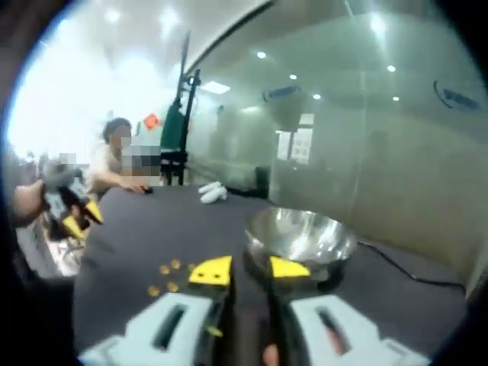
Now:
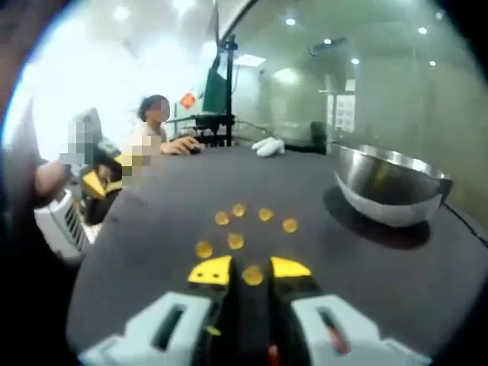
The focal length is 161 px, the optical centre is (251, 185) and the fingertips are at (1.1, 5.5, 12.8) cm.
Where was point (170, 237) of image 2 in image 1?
[131, 280]
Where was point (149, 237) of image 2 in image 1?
[116, 279]
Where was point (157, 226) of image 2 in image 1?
[121, 270]
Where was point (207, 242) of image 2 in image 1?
[156, 286]
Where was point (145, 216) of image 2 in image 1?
[111, 261]
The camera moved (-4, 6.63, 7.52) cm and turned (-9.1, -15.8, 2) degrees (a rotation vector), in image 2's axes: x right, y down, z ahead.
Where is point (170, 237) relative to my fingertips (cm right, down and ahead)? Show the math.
Match in image 1: (131, 280)
Lens distortion: too large to triangulate
Depth by eye ≈ 14.9 cm
Right of the camera ≈ -8.7 cm
Down from the camera ≈ 5.6 cm
From the fingertips = (right, down, depth) − fingertips = (-8.7, 5.6, 14.9) − (1.1, 5.5, 12.8) = (-9.8, 0.1, 2.1) cm
Between the fingers? no
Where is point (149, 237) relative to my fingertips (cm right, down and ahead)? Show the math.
Match in image 1: (116, 279)
Lens distortion: too large to triangulate
Depth by eye ≈ 14.3 cm
Right of the camera ≈ -11.2 cm
Down from the camera ≈ 5.7 cm
From the fingertips = (right, down, depth) − fingertips = (-11.2, 5.7, 14.3) − (1.1, 5.5, 12.8) = (-12.3, 0.2, 1.5) cm
Between the fingers? no
